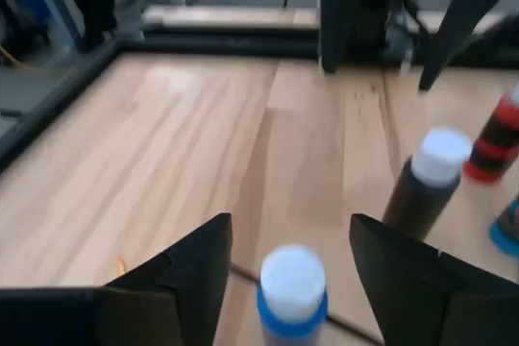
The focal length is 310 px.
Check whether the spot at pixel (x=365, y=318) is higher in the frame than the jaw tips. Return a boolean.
false
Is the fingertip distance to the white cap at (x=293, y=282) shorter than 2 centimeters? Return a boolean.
false
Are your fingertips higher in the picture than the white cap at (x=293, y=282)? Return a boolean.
true
